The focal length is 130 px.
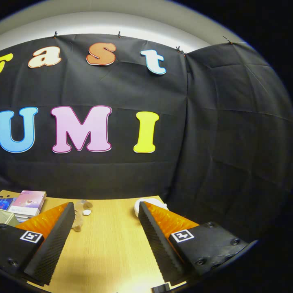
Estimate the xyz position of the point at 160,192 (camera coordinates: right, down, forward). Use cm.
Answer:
(14.0, 44.9, 109.6)

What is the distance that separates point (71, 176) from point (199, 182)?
0.939 meters

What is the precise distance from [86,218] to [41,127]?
0.644 meters

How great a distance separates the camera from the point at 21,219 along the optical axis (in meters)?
0.304

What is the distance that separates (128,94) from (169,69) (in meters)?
0.473

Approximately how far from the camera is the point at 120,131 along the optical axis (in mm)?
822

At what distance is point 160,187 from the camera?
1.074 metres

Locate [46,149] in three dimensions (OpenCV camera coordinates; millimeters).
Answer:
(-585, 13, 628)

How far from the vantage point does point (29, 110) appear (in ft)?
1.767

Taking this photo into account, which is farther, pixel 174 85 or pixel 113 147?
pixel 174 85

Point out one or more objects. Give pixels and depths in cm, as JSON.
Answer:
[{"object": "pink box", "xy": [29, 201], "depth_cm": 40.9}, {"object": "tabletop", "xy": [105, 244], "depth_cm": 38.5}, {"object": "square coded marker", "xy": [31, 237], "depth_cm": 3.9}]

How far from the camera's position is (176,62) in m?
0.921

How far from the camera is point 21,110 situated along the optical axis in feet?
1.669

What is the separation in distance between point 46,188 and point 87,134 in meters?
0.519

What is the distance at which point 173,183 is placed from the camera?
1.141 m

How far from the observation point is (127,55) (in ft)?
2.449

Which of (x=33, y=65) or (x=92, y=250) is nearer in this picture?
(x=92, y=250)

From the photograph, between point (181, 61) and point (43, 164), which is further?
point (181, 61)
